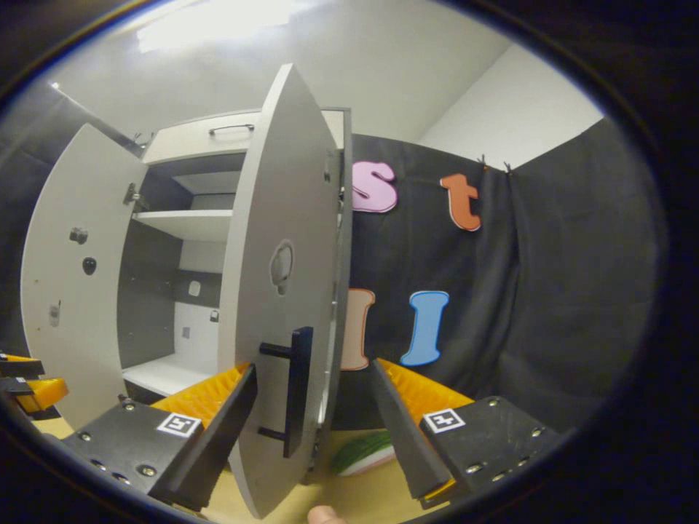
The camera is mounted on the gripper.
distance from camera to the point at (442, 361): 74.6 cm.
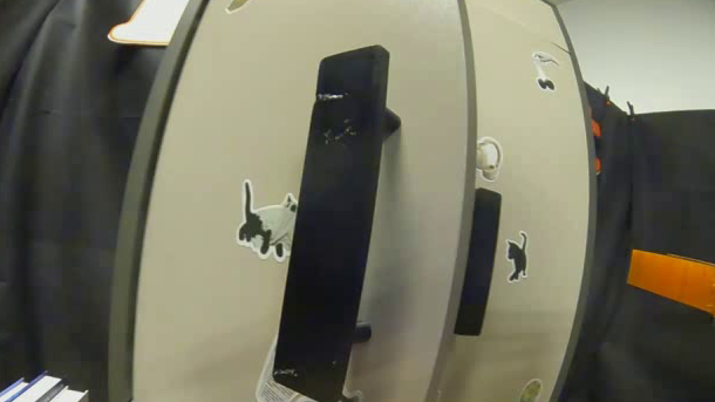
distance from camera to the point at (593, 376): 73.5 cm.
